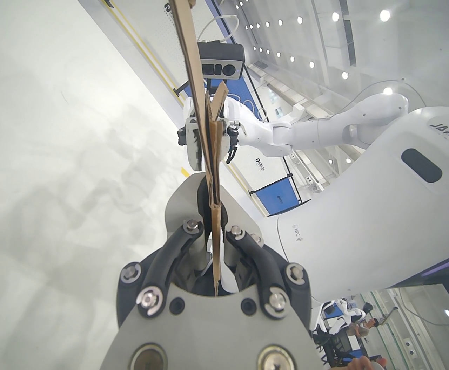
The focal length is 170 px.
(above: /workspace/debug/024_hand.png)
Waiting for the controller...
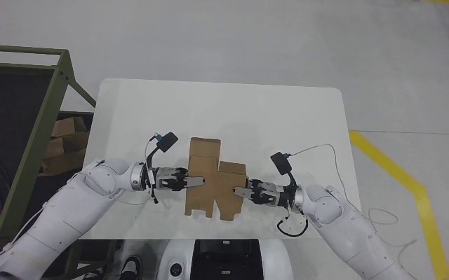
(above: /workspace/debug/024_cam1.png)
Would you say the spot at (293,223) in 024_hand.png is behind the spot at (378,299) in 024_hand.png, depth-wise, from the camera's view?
No.
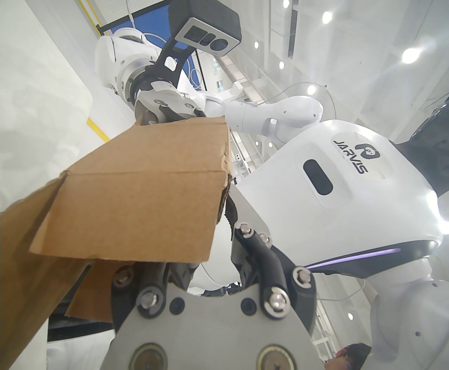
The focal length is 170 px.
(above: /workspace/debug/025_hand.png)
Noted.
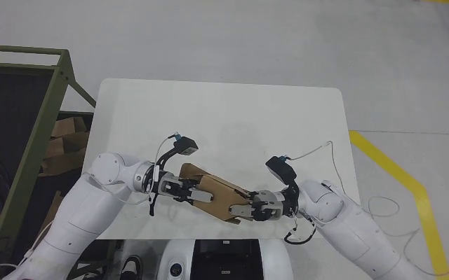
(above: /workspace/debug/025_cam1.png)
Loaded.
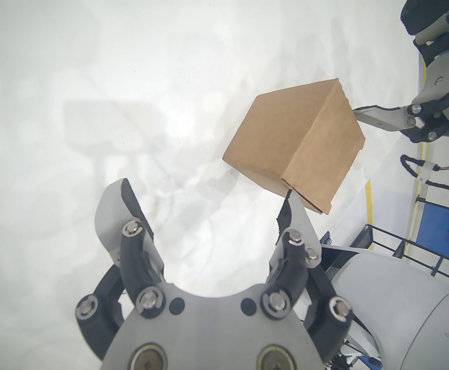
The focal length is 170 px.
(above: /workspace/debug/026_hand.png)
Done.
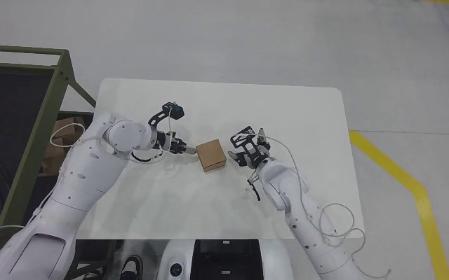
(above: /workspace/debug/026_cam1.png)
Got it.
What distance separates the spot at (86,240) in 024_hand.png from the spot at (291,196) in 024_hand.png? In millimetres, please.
3982mm.
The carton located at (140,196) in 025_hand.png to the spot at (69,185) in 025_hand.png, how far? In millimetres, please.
36mm.
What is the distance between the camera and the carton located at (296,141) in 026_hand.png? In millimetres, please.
114mm.
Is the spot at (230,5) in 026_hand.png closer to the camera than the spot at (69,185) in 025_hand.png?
No.
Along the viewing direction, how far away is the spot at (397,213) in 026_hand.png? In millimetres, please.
2413mm.
